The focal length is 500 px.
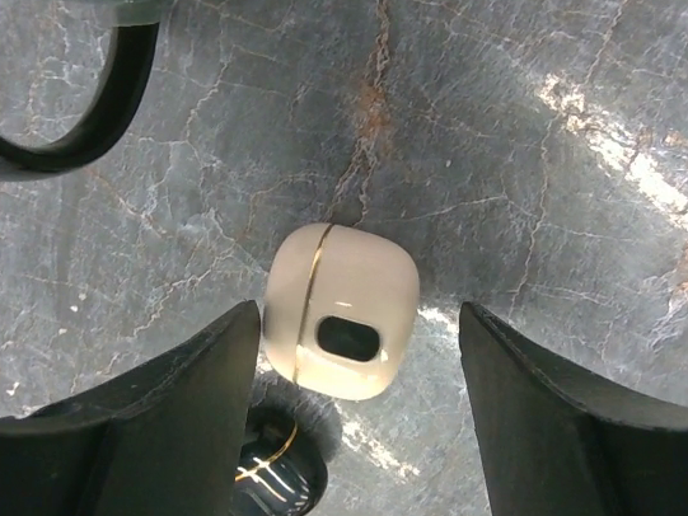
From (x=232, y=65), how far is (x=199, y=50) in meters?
0.01

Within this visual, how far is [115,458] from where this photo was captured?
0.06 metres

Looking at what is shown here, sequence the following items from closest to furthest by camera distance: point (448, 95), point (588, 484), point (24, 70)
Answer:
1. point (588, 484)
2. point (448, 95)
3. point (24, 70)

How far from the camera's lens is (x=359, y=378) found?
146mm

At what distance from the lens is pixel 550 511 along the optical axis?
0.08m

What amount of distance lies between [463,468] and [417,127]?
121 mm

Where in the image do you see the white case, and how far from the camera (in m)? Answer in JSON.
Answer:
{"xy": [342, 287], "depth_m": 0.136}

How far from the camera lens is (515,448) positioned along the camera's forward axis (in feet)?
0.31

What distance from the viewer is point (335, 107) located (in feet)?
0.46

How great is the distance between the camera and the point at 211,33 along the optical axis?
14.2 cm

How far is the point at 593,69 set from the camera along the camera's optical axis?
12.3 centimetres

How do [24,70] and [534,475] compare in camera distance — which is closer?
[534,475]

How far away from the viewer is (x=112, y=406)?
0.255 feet

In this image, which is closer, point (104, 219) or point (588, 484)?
point (588, 484)

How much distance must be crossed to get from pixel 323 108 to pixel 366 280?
0.05m

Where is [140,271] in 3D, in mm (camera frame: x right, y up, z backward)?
(-72, -5, -178)

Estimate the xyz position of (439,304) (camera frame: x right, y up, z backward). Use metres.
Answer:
(0.030, -0.015, -0.157)

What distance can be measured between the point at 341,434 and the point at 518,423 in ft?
0.34
